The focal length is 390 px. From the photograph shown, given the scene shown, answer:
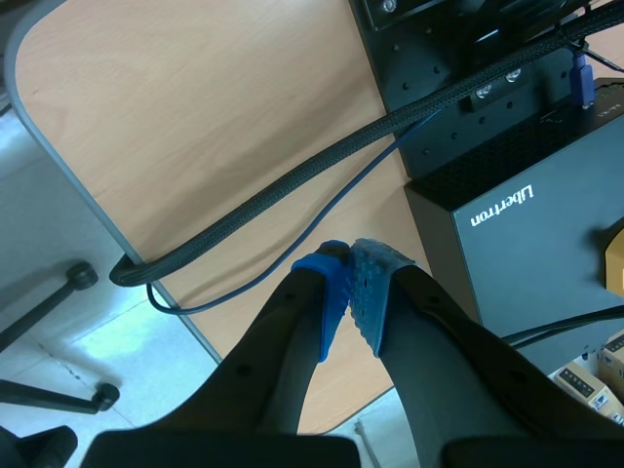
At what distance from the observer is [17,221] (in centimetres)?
93.6

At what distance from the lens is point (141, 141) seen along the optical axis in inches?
10.93

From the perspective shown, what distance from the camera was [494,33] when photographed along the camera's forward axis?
303mm

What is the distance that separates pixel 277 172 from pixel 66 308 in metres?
1.022

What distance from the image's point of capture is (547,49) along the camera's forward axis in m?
0.242

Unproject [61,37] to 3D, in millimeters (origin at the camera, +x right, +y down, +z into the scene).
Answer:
(-161, -130, 242)

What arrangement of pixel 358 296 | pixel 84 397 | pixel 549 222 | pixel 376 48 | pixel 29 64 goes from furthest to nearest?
1. pixel 84 397
2. pixel 549 222
3. pixel 376 48
4. pixel 29 64
5. pixel 358 296

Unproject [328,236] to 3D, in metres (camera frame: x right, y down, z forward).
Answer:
(0.012, -0.004, 0.353)

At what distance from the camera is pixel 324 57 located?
0.291m

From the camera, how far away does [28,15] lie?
0.234 metres

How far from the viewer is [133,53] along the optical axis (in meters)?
0.255

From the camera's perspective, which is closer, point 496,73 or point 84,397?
point 496,73

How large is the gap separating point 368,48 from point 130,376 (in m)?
1.243

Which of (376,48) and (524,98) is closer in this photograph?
(376,48)

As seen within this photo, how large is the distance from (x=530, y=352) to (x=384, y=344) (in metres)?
0.353

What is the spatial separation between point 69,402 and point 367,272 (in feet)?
4.110

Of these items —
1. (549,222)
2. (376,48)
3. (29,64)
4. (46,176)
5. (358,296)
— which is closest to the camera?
(358,296)

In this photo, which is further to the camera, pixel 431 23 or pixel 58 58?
pixel 431 23

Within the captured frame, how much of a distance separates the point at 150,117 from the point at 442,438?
10.79 inches

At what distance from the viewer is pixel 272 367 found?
7.0cm

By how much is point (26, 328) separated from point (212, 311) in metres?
0.860

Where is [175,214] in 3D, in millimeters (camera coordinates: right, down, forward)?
(-111, -21, 305)

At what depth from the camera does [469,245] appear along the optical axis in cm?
30.6
